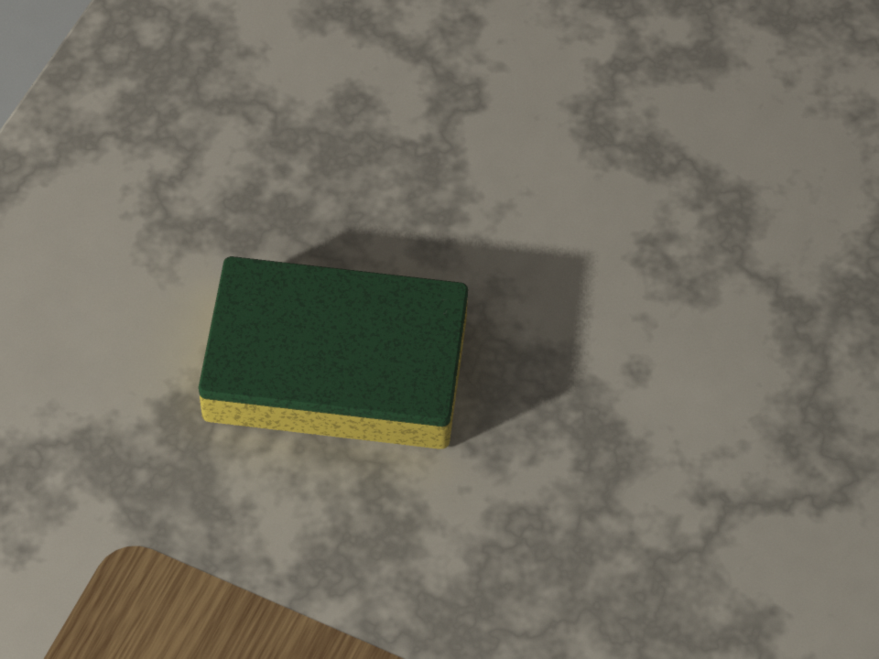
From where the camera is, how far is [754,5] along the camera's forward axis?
3.568 feet

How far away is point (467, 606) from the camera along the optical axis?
0.93 m

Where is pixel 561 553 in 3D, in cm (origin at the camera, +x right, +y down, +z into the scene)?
(4.7, 8.7, 94.6)

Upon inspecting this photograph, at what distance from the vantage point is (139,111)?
3.450 feet

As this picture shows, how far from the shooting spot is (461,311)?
38.29 inches

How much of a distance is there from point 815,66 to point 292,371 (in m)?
0.28

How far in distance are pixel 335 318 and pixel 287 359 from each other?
0.03 metres

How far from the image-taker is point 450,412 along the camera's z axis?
3.115 ft

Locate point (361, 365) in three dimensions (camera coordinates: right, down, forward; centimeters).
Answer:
(-3.1, 1.4, 95.9)

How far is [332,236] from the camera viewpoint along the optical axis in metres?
1.02

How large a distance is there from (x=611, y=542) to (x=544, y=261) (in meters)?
0.13

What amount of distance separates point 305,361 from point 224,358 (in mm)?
32

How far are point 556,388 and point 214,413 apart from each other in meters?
0.14

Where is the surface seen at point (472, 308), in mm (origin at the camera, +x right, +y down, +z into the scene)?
(14, -8, 1003)

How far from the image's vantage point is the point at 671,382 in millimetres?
987

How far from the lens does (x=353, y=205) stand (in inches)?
40.49

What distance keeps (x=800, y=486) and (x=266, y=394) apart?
21.3 cm

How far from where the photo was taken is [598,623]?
3.055 feet
